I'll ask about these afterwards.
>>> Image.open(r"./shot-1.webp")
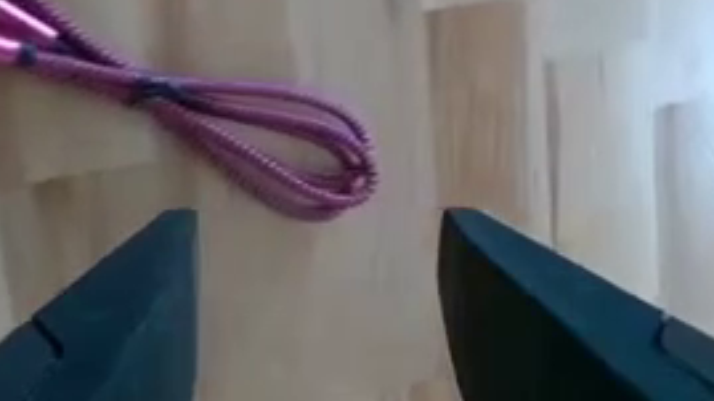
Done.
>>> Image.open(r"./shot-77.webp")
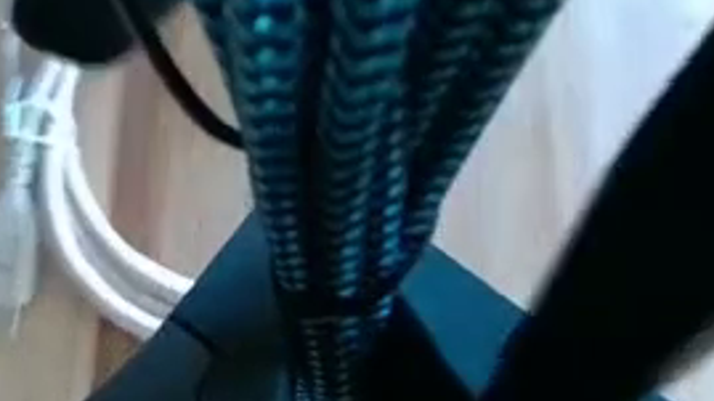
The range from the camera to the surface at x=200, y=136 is 284 mm.
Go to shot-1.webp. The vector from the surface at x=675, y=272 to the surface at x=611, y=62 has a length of 85 mm.
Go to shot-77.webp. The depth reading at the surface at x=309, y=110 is 66 mm.
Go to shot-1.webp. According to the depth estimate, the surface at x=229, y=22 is 235 mm from the camera.
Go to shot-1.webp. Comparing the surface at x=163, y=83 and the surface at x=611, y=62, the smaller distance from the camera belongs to the surface at x=163, y=83.
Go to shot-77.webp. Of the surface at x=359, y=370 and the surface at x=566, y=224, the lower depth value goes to the surface at x=359, y=370.
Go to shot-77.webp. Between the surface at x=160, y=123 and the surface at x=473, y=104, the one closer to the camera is the surface at x=473, y=104.
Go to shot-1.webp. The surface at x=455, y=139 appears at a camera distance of 279 mm.
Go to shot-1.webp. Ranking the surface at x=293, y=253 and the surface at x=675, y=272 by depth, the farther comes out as the surface at x=675, y=272.
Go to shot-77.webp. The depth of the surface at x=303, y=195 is 72 mm.
